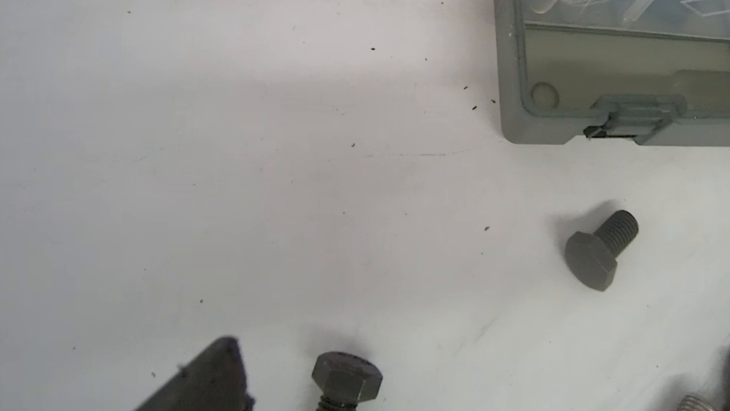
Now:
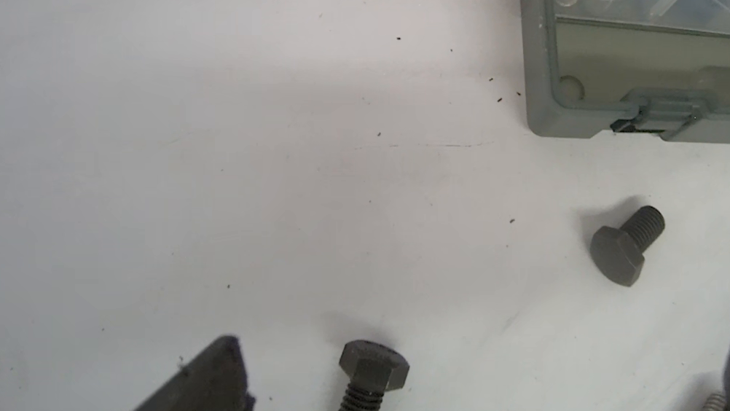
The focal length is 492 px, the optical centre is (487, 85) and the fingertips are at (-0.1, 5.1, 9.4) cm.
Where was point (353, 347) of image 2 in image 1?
[326, 359]
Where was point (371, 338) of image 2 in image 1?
[344, 349]
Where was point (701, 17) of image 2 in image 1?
[674, 21]
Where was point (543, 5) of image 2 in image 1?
[513, 14]
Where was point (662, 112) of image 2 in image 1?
[632, 118]
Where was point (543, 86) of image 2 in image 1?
[515, 95]
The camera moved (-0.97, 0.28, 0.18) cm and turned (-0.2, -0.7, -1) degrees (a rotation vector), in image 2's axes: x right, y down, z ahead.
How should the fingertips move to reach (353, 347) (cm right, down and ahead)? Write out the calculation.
In image 1: (326, 359)
Lens distortion: small
With the camera's turn undone = (326, 359) rotated by (0.2, 0.7, 1) degrees = (328, 353)
Shift in x = 328 - 353 = -25 px
Pixels from centre = 328 - 487 = -159 px
Depth = (focal length · move right - pixels from centre · move ahead) / shift = (492 · (-0.97) - (-159) · 0.18) / (-25) = (-477.24 - (-28.62)) / (-25) = -448.62 / (-25) = 17.9 cm
Right of the camera ≈ -4.9 cm
Down from the camera ≈ 8.9 cm
Offset = (right, down, depth) - fingertips = (-4.9, 8.9, 17.9) - (-0.1, 5.1, 9.4) = (-4.8, 3.8, 8.5) cm
If I closed now, would that point be between the fingertips? no
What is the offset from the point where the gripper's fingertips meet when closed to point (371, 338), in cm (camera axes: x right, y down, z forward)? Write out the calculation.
In image 1: (344, 349)
Lens distortion: small
With the camera's turn undone = (344, 349) rotated by (0.2, 0.7, 1) degrees = (346, 343)
Shift in x = 346 - 371 = -25 px
Pixels from centre = 346 - 487 = -141 px
Depth = (focal length · move right - pixels from centre · move ahead) / shift = (492 · (-0.97) - (-141) · 0.18) / (-25) = (-477.24 - (-25.38)) / (-25) = -451.86 / (-25) = 18.1 cm
Right of the camera ≈ -4.3 cm
Down from the camera ≈ 8.7 cm
Offset = (right, down, depth) - fingertips = (-4.3, 8.7, 18.1) - (-0.1, 5.1, 9.4) = (-4.2, 3.6, 8.7) cm
If I closed now, would that point be between the fingertips? no
